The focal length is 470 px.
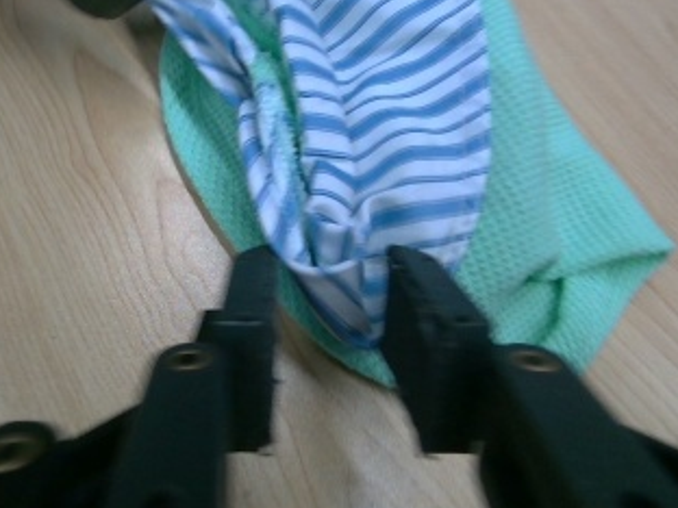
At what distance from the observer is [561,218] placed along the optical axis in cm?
15.1

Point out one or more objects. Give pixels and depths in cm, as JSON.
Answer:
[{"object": "green cloth", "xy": [559, 233], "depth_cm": 14.8}]

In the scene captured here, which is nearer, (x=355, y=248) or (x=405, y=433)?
(x=355, y=248)

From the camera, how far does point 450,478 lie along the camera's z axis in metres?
0.12

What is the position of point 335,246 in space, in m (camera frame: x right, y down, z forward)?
(-0.001, -0.002, 0.099)

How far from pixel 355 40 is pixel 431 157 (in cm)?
4.9

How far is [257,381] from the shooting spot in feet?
0.24

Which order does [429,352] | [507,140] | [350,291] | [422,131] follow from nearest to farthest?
[429,352], [350,291], [422,131], [507,140]

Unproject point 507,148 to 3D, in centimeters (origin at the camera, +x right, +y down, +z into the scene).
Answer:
(4.9, -3.1, 14.3)

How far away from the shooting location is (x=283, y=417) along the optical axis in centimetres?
11.9

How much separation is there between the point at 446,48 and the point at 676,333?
0.11m

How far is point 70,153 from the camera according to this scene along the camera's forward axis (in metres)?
0.13

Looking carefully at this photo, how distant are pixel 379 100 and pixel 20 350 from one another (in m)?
0.11

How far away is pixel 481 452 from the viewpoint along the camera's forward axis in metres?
0.07

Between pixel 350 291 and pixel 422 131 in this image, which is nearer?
pixel 350 291

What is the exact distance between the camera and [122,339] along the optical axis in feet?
0.38

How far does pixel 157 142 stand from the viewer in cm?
14.0
